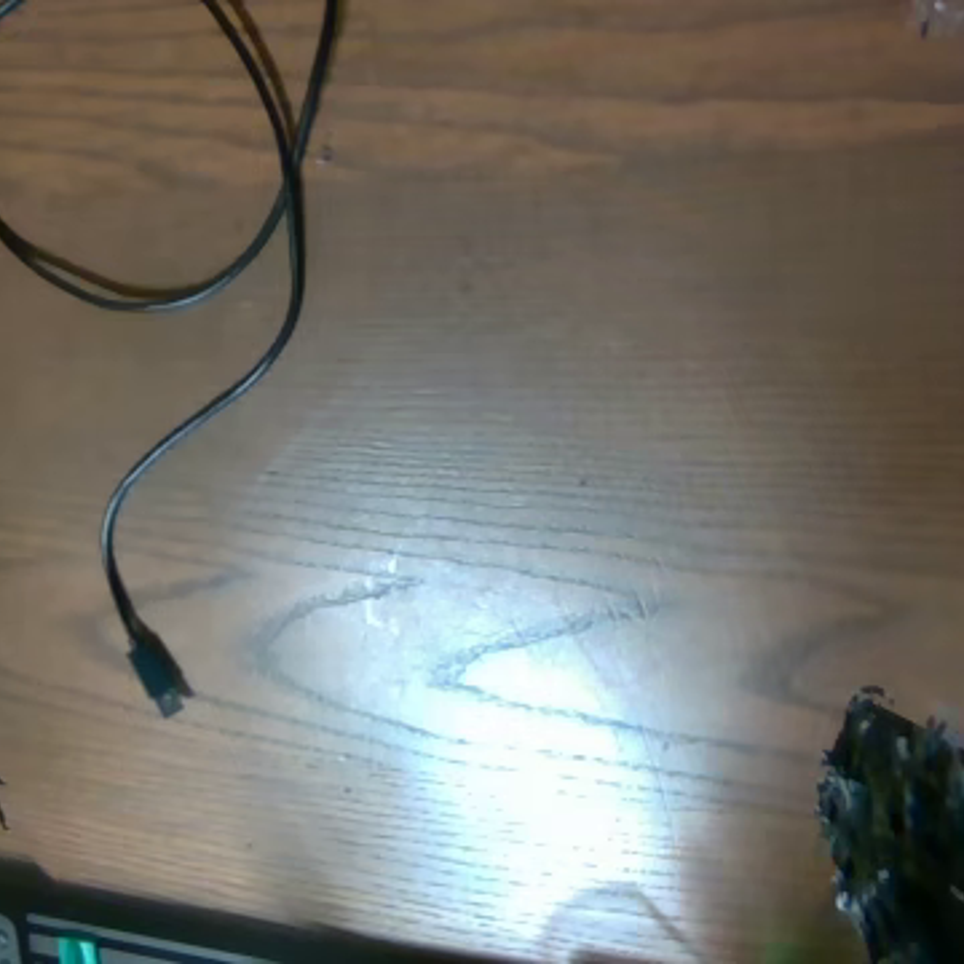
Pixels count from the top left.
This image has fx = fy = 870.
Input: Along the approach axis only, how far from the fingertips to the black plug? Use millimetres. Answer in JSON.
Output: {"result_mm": 293}
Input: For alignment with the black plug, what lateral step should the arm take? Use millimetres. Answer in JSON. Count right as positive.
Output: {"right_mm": -115}
